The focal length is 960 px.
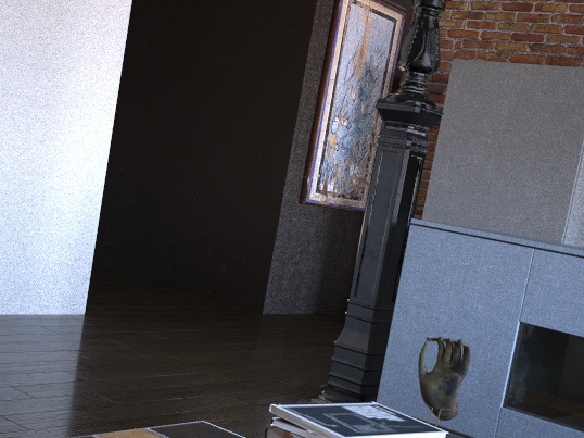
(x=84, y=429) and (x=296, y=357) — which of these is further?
(x=296, y=357)

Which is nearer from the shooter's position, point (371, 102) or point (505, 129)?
point (505, 129)

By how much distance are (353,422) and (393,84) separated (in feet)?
18.4

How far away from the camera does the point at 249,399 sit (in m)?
3.86

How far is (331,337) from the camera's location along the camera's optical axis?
5864 mm

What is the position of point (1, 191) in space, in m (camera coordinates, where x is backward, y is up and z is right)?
(-4.63, 0.13, -1.39)

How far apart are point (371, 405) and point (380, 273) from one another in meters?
1.95

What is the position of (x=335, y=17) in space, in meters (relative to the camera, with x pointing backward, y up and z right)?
(-6.36, 1.29, 0.28)

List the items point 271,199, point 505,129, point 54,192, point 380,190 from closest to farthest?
point 380,190
point 54,192
point 505,129
point 271,199

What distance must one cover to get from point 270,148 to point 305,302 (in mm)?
1107

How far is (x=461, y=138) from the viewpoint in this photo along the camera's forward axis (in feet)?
19.7

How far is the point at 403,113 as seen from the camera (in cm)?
374

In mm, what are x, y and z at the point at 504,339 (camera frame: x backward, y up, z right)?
(-3237, -407, 716)

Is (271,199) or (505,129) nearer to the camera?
(505,129)

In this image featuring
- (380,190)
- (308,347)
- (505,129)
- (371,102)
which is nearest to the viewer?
(380,190)

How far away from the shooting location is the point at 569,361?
3.11m

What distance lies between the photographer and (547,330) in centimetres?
317

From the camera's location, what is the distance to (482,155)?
19.3ft

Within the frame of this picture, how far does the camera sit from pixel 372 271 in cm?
380

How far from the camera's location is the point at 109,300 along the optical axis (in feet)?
18.9

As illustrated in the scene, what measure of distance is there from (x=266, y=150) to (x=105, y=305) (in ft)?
5.17

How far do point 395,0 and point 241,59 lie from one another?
3.94ft

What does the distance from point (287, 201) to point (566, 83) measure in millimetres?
1875
